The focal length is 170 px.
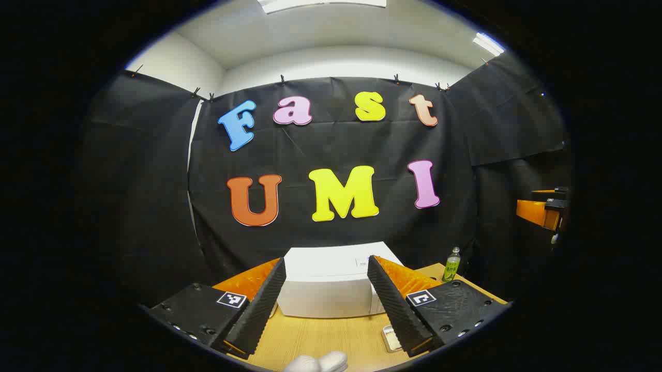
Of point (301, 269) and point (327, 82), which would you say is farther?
point (327, 82)

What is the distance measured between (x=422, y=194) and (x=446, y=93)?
0.879 meters

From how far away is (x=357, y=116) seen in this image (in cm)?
83.8

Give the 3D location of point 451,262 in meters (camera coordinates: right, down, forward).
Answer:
(0.472, 0.325, 0.444)

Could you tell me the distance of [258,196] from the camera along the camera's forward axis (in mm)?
782

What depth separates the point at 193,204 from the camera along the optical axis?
2.276ft

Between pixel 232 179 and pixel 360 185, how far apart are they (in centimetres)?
66.9

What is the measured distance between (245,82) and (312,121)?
0.679 m

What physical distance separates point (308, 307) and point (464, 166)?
3.607 feet

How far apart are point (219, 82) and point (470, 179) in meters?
1.977

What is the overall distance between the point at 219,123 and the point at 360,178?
3.058 feet

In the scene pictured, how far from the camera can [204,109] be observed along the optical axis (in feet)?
2.491

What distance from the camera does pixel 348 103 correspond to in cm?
83.9

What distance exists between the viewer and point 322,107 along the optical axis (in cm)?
83.2

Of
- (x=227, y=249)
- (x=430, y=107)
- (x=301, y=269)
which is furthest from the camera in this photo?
(x=430, y=107)

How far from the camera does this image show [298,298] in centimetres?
36.5

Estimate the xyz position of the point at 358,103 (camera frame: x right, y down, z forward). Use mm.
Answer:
(176, -566, 843)

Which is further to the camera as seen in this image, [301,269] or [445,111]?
[445,111]

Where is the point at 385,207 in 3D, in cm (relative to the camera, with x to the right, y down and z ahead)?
(28.9, 11.4, 80.9)

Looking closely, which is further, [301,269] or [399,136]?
[399,136]

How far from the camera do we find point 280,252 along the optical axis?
75.7cm

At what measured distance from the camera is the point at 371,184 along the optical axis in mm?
818

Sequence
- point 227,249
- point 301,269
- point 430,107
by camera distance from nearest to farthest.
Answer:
point 301,269 < point 227,249 < point 430,107
